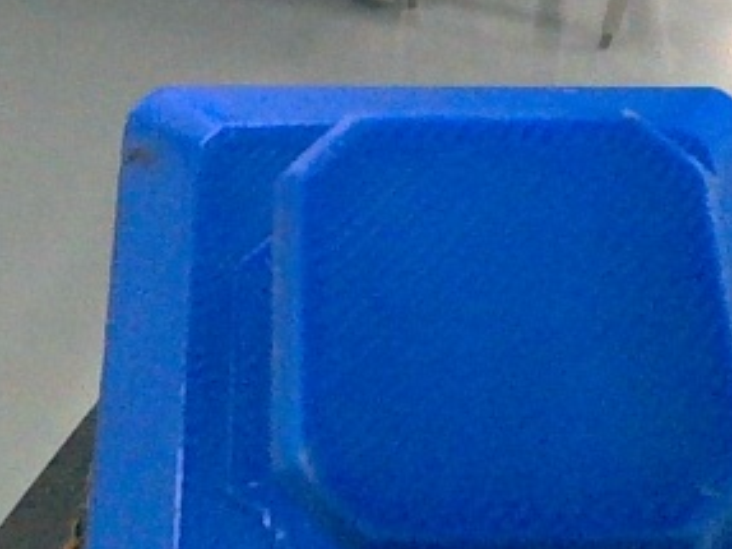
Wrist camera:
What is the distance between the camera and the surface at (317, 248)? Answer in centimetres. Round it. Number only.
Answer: 6
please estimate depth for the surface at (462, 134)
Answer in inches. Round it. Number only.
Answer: 3
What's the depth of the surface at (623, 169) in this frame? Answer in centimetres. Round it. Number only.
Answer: 7
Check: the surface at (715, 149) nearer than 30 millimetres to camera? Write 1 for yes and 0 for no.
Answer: 0
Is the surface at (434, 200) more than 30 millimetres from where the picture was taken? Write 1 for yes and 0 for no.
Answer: 1
